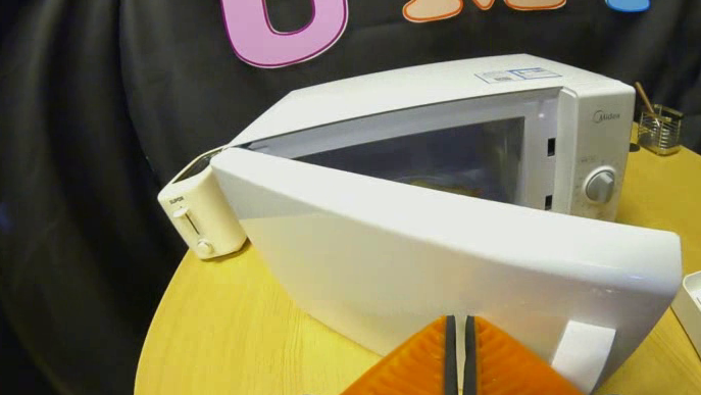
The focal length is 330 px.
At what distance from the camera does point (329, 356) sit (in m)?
0.314

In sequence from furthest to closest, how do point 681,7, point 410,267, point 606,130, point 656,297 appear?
point 681,7, point 606,130, point 410,267, point 656,297

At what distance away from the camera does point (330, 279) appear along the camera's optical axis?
0.222m

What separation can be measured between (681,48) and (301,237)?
0.979 m

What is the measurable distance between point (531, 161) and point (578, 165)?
50 mm

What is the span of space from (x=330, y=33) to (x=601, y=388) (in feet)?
2.340

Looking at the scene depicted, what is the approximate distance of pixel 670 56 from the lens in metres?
0.439

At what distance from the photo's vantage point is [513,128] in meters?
0.299

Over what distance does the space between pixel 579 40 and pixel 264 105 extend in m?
0.684

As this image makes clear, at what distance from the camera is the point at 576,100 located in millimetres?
215

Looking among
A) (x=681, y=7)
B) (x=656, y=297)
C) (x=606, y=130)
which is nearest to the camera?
(x=656, y=297)

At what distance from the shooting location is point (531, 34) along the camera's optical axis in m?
0.492

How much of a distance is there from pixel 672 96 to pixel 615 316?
917 millimetres

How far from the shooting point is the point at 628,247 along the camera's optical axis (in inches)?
3.32

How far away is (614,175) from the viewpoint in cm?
24.8

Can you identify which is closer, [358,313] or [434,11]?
[358,313]

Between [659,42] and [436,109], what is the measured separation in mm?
736

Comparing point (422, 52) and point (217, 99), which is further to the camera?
point (217, 99)

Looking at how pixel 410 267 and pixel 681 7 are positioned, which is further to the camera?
pixel 681 7

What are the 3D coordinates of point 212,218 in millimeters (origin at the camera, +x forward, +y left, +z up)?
(500, 229, -40)

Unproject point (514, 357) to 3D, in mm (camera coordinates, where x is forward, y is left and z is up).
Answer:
(95, -54, -69)

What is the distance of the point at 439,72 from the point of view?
0.354 metres

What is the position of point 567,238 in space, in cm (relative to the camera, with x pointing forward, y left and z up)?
(9.9, -7.8, -1.8)
